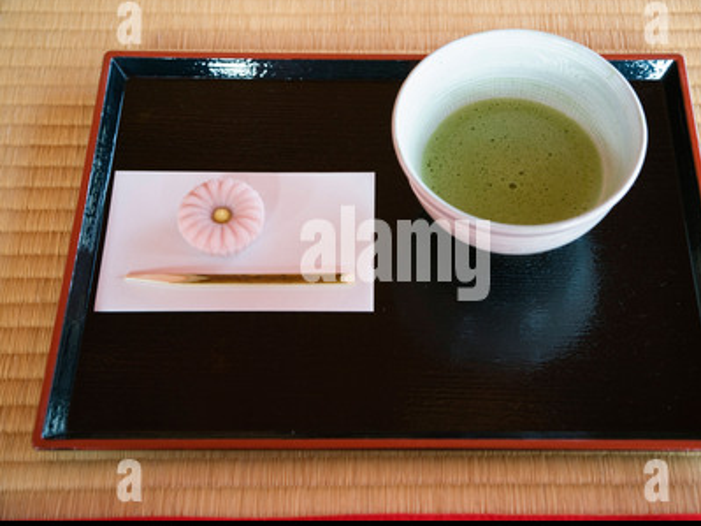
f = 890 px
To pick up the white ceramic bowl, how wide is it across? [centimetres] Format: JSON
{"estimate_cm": 12.8}

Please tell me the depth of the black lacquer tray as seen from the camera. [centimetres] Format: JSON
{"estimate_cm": 45.3}

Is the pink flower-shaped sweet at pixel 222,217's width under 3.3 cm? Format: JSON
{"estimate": false}

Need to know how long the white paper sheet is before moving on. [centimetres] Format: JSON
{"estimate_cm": 13.4}

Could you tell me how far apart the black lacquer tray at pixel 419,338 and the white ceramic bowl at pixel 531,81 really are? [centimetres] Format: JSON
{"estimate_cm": 14.7}

